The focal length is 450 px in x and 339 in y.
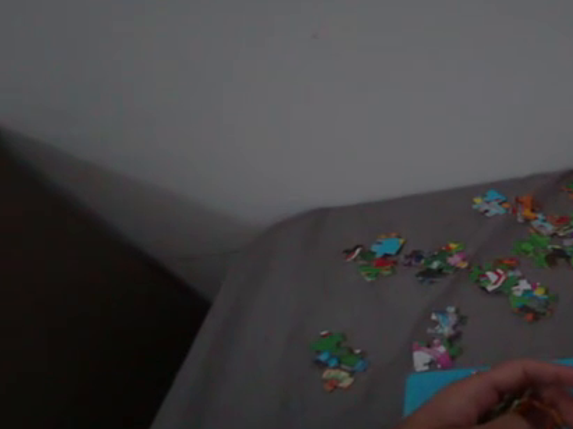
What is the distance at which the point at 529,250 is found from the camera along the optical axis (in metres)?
0.360

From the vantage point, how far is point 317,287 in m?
0.442

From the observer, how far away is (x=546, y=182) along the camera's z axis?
0.403 m

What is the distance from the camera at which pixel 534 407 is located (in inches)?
8.89

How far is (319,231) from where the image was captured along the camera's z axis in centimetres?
51.8

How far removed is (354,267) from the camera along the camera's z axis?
442 mm

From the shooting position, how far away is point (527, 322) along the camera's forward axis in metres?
0.307
